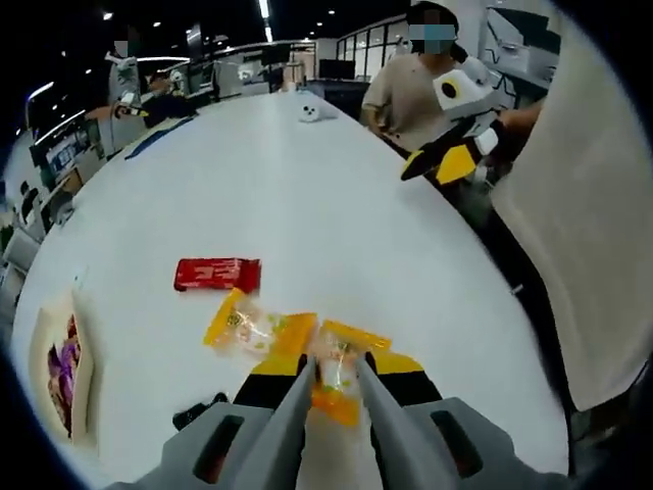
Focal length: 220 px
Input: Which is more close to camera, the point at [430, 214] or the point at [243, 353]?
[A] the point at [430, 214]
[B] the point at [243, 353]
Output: [B] the point at [243, 353]
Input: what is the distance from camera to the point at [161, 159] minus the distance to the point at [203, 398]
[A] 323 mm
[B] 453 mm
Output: [A] 323 mm
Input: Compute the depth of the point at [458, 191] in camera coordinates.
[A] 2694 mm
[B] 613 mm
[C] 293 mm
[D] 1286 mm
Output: [C] 293 mm
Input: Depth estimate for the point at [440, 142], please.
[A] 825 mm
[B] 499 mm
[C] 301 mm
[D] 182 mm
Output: [D] 182 mm
